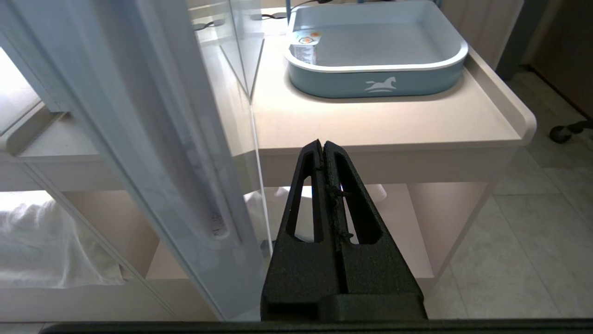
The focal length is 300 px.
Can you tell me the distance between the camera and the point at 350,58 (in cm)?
68.2

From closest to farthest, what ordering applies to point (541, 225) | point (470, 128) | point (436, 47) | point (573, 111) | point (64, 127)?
point (470, 128) < point (64, 127) < point (436, 47) < point (541, 225) < point (573, 111)

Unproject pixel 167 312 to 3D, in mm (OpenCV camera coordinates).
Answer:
(-464, 513, 1063)

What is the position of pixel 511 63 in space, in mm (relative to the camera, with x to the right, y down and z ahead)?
(1514, -741, 2102)

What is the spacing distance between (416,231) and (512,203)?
84.2cm

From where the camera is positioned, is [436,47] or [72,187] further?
[436,47]

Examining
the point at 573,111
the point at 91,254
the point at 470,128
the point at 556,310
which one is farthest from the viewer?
the point at 573,111

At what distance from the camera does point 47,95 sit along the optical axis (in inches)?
21.58

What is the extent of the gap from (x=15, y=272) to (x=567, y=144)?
2533 mm

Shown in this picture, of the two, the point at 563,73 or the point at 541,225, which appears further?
the point at 563,73

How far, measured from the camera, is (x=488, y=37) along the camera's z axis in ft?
3.436

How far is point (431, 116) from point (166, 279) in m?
0.838

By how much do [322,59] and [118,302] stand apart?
1039 millimetres

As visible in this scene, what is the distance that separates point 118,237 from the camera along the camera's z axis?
0.779 meters

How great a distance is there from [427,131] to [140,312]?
1092mm

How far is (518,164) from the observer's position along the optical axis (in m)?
1.582

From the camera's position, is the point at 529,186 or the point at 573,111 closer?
the point at 529,186

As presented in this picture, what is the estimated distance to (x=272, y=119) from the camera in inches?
21.17

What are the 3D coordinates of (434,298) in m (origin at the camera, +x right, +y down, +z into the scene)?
(0.539, 0.512, 1.173)

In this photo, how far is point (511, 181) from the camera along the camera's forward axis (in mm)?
1521

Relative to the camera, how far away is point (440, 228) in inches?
30.67

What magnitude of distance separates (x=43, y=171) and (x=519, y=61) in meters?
2.672

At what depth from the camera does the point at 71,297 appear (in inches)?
38.94
